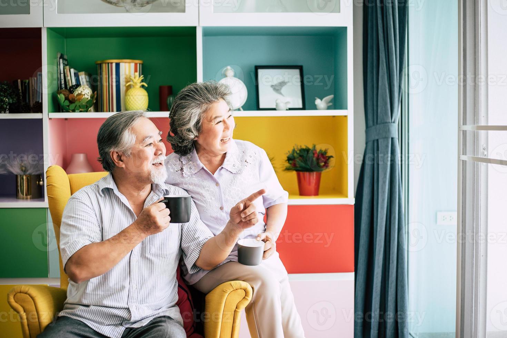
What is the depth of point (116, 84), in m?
2.410
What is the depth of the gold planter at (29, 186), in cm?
234.6
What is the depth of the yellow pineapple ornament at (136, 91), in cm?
233.8
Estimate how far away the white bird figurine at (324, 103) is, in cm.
238.3
